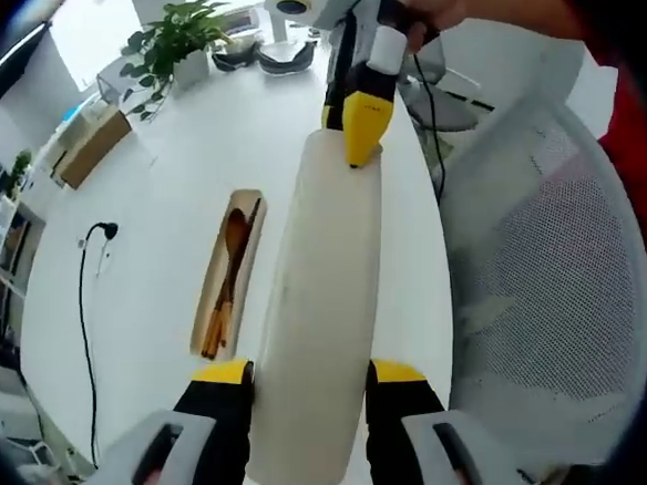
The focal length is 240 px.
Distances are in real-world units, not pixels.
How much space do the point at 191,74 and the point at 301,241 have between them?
872mm

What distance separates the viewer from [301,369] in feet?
0.300

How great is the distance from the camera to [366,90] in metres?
0.119

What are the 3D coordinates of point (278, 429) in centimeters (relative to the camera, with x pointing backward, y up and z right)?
(-7.9, -8.3, -2.0)

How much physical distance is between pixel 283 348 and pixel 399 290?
0.696ft

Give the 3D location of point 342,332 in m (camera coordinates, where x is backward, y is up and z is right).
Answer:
(-0.100, -0.041, 0.009)

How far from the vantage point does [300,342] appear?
9.6cm

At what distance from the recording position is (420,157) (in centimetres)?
37.8

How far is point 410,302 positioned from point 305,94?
19.99 inches

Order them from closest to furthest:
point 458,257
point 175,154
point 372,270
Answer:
1. point 372,270
2. point 458,257
3. point 175,154

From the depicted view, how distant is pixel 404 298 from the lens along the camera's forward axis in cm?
27.0

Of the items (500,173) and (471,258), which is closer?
(500,173)

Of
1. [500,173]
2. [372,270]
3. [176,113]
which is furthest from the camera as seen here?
[176,113]

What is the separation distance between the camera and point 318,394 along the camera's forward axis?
0.088 m

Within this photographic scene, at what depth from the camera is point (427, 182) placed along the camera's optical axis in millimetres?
351

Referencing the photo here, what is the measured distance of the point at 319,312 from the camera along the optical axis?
0.337 ft

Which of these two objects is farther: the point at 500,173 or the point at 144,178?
the point at 144,178

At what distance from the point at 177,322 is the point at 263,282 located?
13.6 centimetres

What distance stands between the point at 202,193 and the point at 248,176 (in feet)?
0.283

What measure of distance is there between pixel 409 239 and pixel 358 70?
235 millimetres

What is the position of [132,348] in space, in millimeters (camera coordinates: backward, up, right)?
(-238, -156, -289)

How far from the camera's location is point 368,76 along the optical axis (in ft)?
0.375
